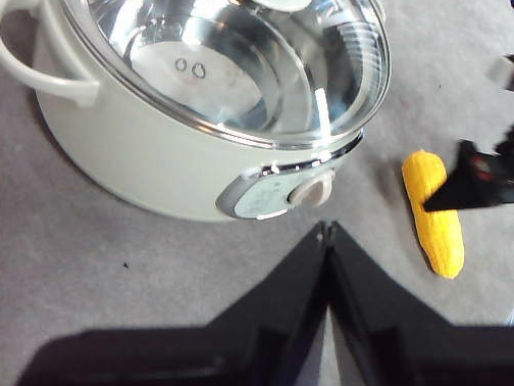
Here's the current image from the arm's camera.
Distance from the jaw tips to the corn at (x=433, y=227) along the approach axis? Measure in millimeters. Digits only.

291

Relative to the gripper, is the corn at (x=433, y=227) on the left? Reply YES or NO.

NO

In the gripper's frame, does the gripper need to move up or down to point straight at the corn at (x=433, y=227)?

down

